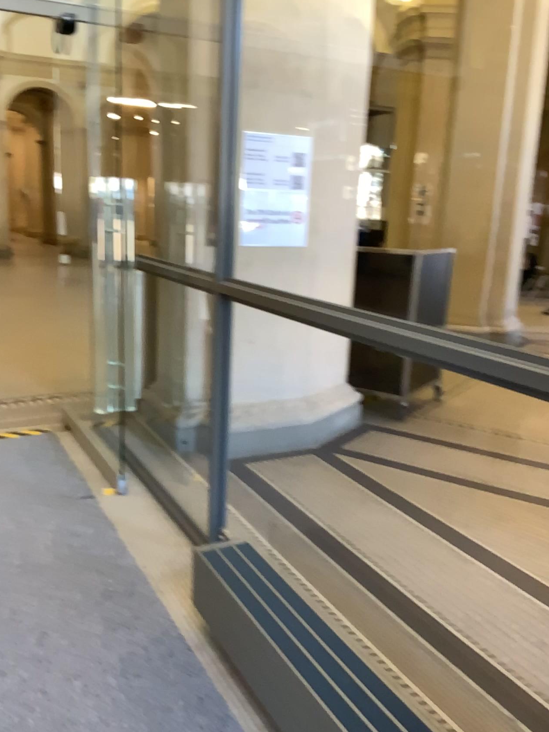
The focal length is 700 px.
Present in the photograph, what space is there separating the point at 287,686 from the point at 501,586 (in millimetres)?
1372

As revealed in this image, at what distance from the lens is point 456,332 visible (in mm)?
1570

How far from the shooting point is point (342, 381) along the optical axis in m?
4.73

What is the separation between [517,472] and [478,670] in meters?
2.00

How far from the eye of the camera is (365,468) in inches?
159

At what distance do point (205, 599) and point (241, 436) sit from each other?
1904 millimetres

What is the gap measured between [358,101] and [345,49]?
11.5 inches

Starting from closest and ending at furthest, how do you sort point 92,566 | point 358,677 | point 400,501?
point 358,677 → point 92,566 → point 400,501

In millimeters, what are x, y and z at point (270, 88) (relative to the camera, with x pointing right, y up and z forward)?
(-20, 1506, 3826)

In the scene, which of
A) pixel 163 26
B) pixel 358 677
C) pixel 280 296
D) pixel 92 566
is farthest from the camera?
pixel 163 26

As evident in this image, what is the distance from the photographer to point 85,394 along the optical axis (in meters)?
4.95

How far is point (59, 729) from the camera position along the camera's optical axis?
190 cm

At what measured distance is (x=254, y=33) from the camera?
147 inches

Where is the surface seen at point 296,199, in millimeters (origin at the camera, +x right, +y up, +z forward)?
(129, 958, 4039)

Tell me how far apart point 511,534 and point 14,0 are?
378 cm

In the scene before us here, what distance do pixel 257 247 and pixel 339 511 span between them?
1.54m

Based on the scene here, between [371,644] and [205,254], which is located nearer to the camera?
[371,644]

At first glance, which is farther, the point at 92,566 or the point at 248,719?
the point at 92,566

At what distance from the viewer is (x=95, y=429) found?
4.42m

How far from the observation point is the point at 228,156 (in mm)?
2463

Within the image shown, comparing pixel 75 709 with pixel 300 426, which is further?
pixel 300 426

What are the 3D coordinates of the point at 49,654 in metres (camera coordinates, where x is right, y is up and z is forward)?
(-0.72, -0.92, 2.21)

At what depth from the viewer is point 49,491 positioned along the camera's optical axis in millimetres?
3450
